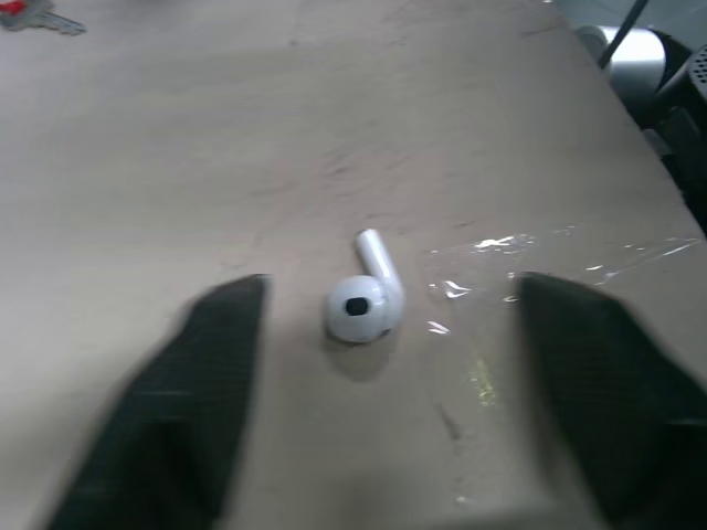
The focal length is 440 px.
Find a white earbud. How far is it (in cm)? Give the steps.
Position in the image: (365, 308)
Edge pixels: (346, 279), (403, 307)
Span in the image = √((403 - 346)² + (307 - 279)²) = 64 px
Actual span ≈ 1.5 cm
Depth = focal length · actual span / span in the image = 440 · 1.5 / 64 = 10.3 cm
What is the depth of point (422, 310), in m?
0.104
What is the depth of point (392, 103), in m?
0.143
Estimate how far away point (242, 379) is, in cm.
8.9
